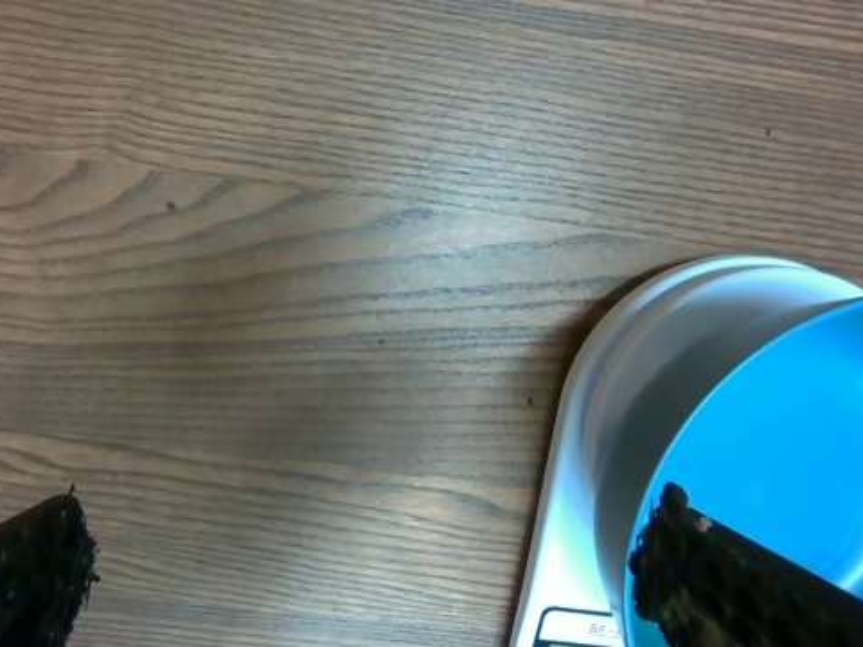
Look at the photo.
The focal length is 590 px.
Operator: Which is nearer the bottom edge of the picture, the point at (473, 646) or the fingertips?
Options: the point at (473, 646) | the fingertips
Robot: the point at (473, 646)
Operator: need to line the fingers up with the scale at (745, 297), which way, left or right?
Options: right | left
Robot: right
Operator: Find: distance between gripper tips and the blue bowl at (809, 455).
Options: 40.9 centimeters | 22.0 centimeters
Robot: 22.0 centimeters
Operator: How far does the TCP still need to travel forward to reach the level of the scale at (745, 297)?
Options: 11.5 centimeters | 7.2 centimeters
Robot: 11.5 centimeters
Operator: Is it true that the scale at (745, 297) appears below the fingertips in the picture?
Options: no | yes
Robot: no
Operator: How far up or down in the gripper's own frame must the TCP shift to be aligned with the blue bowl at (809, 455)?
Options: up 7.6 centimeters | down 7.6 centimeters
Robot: down 7.6 centimeters
